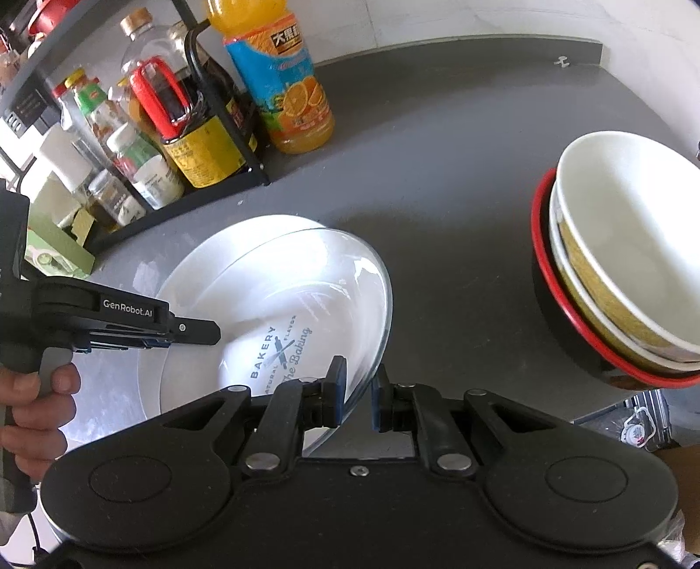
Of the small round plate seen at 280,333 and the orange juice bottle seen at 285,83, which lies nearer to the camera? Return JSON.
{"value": "small round plate"}
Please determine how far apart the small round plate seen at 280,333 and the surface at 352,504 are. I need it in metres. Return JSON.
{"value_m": 0.157}
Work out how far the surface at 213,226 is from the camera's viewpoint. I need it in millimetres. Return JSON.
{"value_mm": 347}
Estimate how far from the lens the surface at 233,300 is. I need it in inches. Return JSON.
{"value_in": 8.5}
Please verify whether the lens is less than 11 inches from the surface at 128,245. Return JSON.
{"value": false}
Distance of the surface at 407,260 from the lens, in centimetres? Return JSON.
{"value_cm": 26.4}
